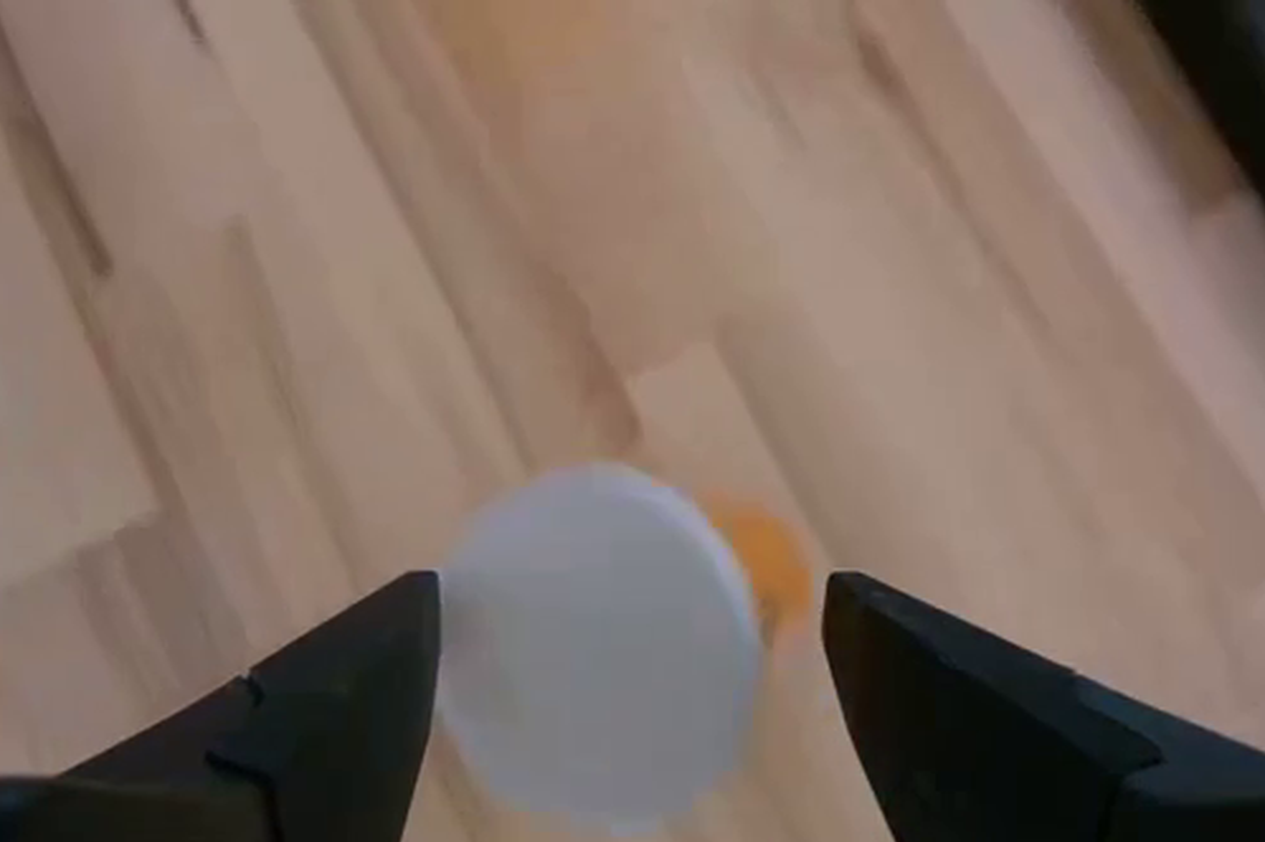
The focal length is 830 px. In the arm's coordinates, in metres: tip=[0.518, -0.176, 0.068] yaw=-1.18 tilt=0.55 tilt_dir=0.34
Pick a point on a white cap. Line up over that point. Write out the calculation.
White cap: pixel (602, 645)
Going straight down, the gripper lands at: (643, 602)
Offset right in the picture ~ -0.006 m
Offset up in the picture ~ -0.006 m
Picture right, in the arm's axes = (cos(yaw), sin(yaw)) = (cos(-1.18), sin(-1.18)) = (0.381, -0.925)
Picture up, in the arm's axes = (-sin(yaw), cos(yaw)) = (0.925, 0.381)
Move = offset right * picture right + offset up * picture up = -0.006 * (0.381, -0.925) + (-0.006) * (0.925, 0.381) = (-0.008, 0.003) m
New position = tip + move = (0.518, -0.176) + (-0.008, 0.003) = (0.510, -0.173) m
Distance to move = sqrt((-0.008)**2 + 0.003**2) = 0.009 m
Lined up already (within 0.02 m)? 0.009 < 0.02, so yes
